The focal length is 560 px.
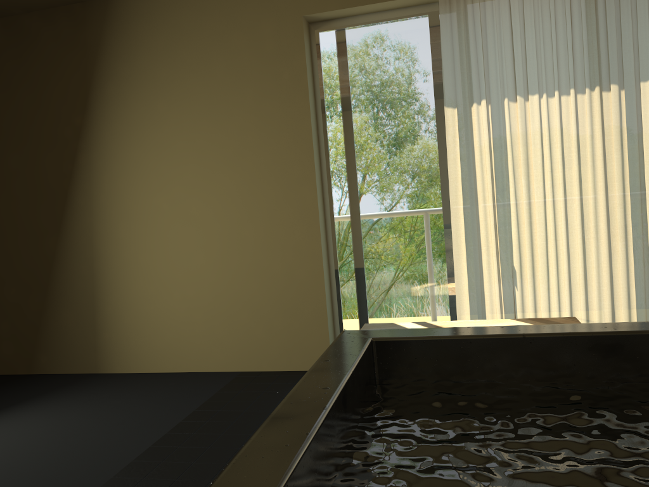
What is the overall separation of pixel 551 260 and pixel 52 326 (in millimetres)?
3527

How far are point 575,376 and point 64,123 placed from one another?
388cm

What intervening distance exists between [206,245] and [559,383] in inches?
115

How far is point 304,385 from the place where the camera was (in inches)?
41.5

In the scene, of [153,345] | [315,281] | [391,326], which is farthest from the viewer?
[153,345]

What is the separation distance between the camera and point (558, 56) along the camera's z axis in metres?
3.23

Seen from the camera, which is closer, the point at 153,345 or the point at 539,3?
the point at 539,3

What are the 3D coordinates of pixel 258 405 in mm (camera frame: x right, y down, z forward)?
(-373, 959, 3161)

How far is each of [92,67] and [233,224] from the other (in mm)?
1525

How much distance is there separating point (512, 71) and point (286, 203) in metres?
1.60

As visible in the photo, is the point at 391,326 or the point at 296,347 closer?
the point at 391,326

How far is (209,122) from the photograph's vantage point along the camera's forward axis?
3.80 meters

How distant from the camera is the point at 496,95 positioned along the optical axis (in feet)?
10.9

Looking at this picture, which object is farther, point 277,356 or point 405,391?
point 277,356

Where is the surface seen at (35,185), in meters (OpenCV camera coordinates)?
(-2.13, -0.37, 4.15)

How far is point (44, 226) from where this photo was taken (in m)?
4.16

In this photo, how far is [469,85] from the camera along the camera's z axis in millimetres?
3355

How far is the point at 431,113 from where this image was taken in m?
3.63

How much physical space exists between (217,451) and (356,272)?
63.0 inches

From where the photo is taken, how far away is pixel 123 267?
403 centimetres

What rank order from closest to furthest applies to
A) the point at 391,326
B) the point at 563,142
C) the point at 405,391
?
the point at 405,391 < the point at 391,326 < the point at 563,142

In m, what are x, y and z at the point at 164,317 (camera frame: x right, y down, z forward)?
(-1.13, 0.58, 3.98)

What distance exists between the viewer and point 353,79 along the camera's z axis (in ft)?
12.2
